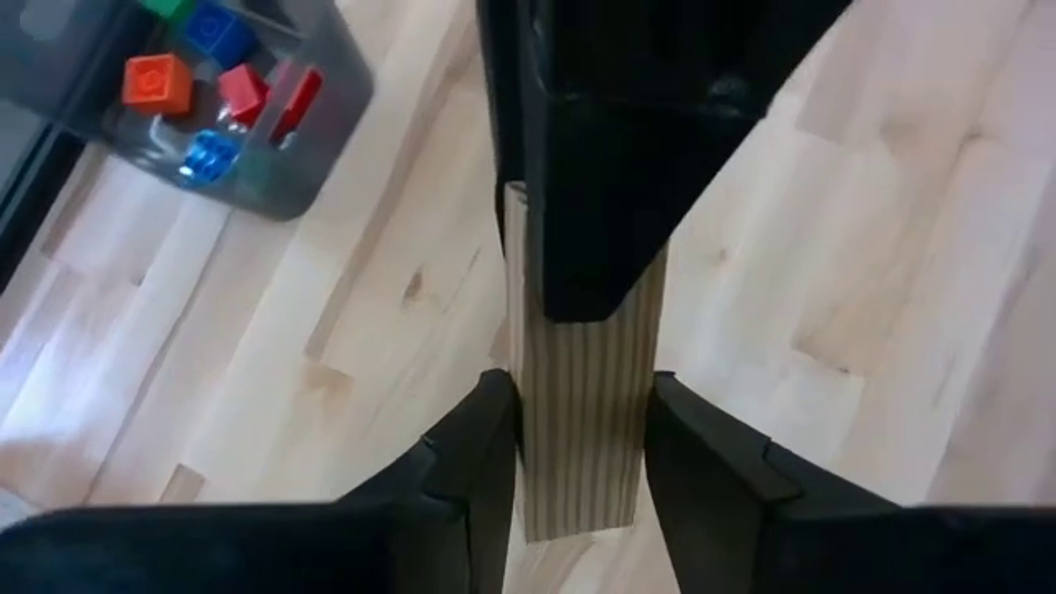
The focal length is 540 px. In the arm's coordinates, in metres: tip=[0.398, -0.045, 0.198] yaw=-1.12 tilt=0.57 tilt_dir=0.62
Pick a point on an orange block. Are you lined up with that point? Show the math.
Orange block: pixel (159, 80)
Going straight down, the gripper lands at: (582, 395)
Offset right in the image ≈ -0.281 m
Offset up in the image ≈ 0.217 m
Image right, in the arm's axes = (cos(yaw), sin(yaw)) = (cos(-1.12), sin(-1.12)) = (0.436, -0.900)
Image up, in the arm's axes = (-sin(yaw), cos(yaw)) = (0.900, 0.436)
Move = offset right · image right + offset up · image up = -0.281 · (0.436, -0.900) + 0.217 · (0.900, 0.436) = (0.073, 0.348) m
New position = tip + move = (0.398, -0.045) + (0.073, 0.348) = (0.471, 0.303) m
Distance to move = √(0.073² + 0.348²) = 0.356 m
Lined up (within 0.02 m)? 0.356 ≥ 0.02, so no
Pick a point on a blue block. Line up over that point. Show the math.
Blue block: pixel (218, 32)
Going straight down, the gripper lands at: (582, 395)
Offset right in the image ≈ -0.240 m
Offset up in the image ≈ 0.247 m
Image right, in the arm's axes = (cos(yaw), sin(yaw)) = (cos(-1.12), sin(-1.12)) = (0.436, -0.900)
Image up, in the arm's axes = (-sin(yaw), cos(yaw)) = (0.900, 0.436)
Move = offset right · image right + offset up · image up = -0.240 · (0.436, -0.900) + 0.247 · (0.900, 0.436) = (0.118, 0.324) m
New position = tip + move = (0.398, -0.045) + (0.118, 0.324) = (0.516, 0.279) m
Distance to move = √(0.118² + 0.324²) = 0.345 m
Lined up before the move (within 0.02 m)? 0.345 ≥ 0.02, so no
